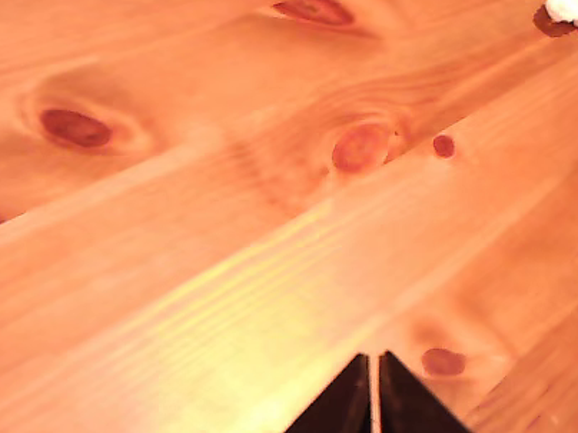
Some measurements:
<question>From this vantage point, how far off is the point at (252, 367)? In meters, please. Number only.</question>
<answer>0.205</answer>
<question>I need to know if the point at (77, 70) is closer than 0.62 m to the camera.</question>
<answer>yes</answer>
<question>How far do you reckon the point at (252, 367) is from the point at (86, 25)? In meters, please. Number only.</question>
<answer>0.150</answer>
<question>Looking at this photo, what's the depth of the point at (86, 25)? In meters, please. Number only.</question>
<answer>0.263</answer>
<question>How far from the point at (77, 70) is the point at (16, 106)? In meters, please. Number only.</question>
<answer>0.027</answer>
